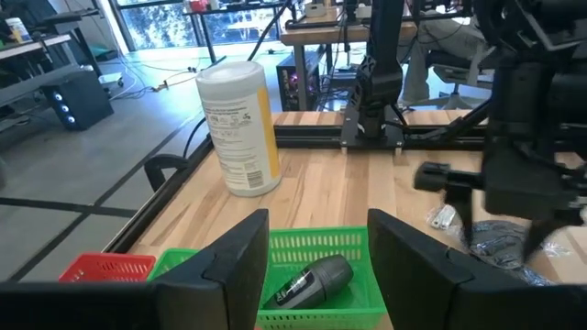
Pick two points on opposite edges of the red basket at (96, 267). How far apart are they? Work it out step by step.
True span ≈ 10.9 cm
Opposite edges: (68, 267), (152, 266)
Apparent span = √((152 - 68)² + (267 - 266)²) = 84 px
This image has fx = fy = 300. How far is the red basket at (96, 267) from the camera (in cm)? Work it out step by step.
Distance = focal length · true span / apparent span = 300 · 10.9 / 84 = 38.9 cm
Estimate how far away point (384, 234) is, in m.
0.090
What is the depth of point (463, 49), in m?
1.888
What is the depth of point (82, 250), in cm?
167.0
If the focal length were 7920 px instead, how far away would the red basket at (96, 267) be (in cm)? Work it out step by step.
Distance = focal length · true span / apparent span = 7920 · 10.9 / 84 = 1027.7 cm
